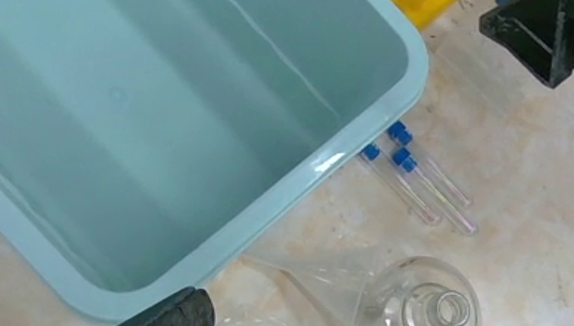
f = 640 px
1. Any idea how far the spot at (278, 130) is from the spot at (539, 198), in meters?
Looks like 0.209m.
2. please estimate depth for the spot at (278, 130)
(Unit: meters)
0.461m or so.
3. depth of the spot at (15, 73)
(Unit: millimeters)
It's 447mm away.
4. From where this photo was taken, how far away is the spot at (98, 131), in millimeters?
It's roughly 443mm from the lens.
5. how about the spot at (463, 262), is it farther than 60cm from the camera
No
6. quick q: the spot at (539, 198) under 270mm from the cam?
No
